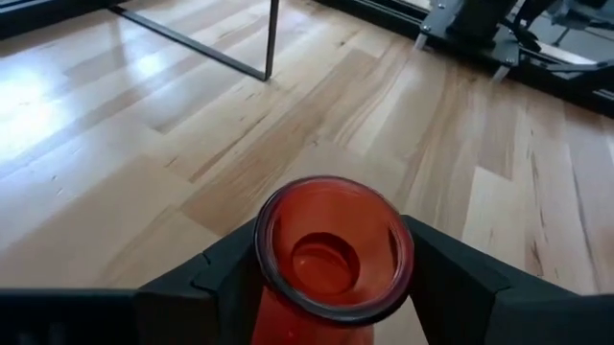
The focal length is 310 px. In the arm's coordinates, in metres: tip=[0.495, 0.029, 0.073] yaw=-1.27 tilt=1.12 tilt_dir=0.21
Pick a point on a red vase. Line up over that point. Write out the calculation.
Red vase: at (333, 242)
Where the gripper would land: (337, 229)
Error right in the picture ≈ -0.002 m
Error up in the picture ≈ -0.008 m
Picture right, in the arm's axes = (cos(yaw), sin(yaw)) = (cos(-1.27), sin(-1.27)) = (0.296, -0.955)
Picture up, in the arm's axes = (-sin(yaw), cos(yaw)) = (0.955, 0.296)
Move = error right * picture right + error up * picture up = -0.002 * (0.296, -0.955) + (-0.008) * (0.955, 0.296) = (-0.008, 0.000) m
New position = tip + move = (0.495, 0.029) + (-0.008, 0.000) = (0.487, 0.029) m
Distance to move = sqrt((-0.008)^2 + 0.000^2) = 0.008 m
Lined up already (within 0.02 m)? 0.008 < 0.02, so yes
